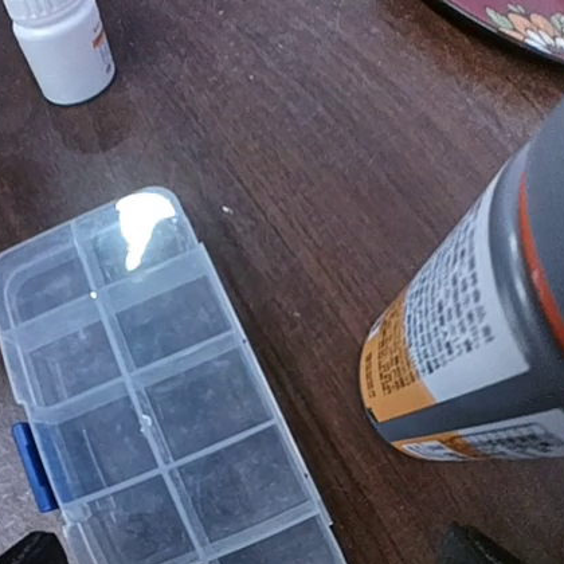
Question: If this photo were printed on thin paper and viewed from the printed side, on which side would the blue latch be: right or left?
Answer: Left.

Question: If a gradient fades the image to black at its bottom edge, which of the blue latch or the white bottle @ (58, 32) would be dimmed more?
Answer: The blue latch.

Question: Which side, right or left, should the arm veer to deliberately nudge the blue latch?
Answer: Left.

